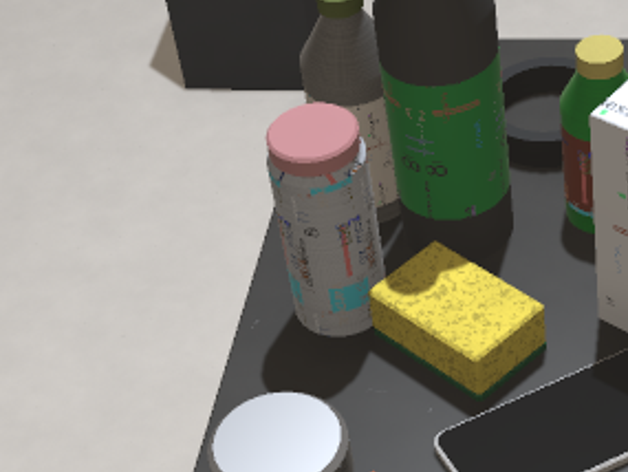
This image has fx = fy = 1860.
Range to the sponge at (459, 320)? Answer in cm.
115.3
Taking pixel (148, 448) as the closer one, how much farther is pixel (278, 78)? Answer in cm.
48.1
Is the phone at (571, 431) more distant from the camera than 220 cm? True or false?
false
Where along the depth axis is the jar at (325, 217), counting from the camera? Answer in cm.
113.7
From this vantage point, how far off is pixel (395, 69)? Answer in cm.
115.6
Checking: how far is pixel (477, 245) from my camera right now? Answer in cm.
124.1
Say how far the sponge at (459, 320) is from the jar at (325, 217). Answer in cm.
10.6
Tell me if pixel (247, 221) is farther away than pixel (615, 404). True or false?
true
